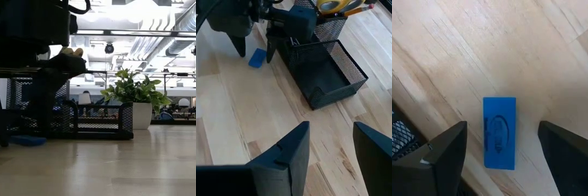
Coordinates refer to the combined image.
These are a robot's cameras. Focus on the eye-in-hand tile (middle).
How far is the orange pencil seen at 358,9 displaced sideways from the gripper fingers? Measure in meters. right 0.055 meters
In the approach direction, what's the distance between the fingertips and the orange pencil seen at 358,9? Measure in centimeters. 22.1 centimeters
